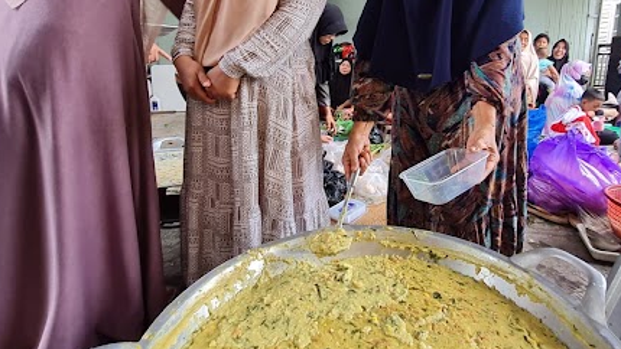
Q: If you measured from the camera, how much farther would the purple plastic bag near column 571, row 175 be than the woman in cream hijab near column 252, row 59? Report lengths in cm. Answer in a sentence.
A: Compared with the woman in cream hijab near column 252, row 59, the purple plastic bag near column 571, row 175 is farther from the lens by 121cm.
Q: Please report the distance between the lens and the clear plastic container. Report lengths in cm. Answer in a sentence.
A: The estimated depth of the clear plastic container from the camera is 128cm.
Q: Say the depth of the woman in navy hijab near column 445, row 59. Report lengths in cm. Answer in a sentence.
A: The camera sees the woman in navy hijab near column 445, row 59 at a depth of 138cm.
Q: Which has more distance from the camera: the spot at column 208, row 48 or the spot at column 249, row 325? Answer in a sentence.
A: As for the spot at column 249, row 325 and the spot at column 208, row 48, the farther away is the spot at column 208, row 48.
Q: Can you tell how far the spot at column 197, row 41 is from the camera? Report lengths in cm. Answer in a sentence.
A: From where the picture was taken, the spot at column 197, row 41 is about 153cm away.
